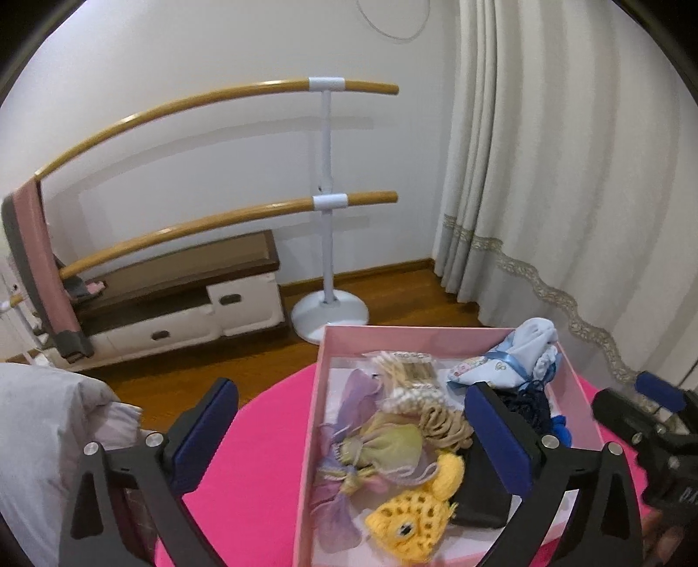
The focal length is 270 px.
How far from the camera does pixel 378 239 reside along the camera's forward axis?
1.532 m

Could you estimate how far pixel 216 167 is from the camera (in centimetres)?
99.1

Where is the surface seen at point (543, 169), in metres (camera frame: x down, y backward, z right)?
(-0.498, -0.755, 0.755)

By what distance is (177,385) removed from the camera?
109.0 cm

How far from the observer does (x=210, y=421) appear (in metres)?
0.081

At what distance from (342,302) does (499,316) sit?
0.786 meters

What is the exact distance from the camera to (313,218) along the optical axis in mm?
1277

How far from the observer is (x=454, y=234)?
1368 millimetres

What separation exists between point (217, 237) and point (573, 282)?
4.971 ft

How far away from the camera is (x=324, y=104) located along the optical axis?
0.776 m

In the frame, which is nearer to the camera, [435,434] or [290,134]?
[435,434]

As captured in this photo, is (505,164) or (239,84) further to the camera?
(505,164)

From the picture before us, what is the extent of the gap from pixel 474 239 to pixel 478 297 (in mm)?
344

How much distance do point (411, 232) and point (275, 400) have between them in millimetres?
1491

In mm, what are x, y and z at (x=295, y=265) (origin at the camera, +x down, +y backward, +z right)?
(-185, -1414, -245)

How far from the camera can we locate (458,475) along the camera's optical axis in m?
0.152

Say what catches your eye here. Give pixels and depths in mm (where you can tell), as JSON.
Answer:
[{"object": "curtain", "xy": [567, 175]}, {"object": "yellow toy", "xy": [415, 519], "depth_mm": 133}, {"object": "box", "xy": [321, 393], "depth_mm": 218}, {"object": "tan scrunchie", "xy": [445, 423], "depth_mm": 181}, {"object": "table", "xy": [262, 480], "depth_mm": 184}, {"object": "low cabinet", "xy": [183, 301], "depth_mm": 984}]
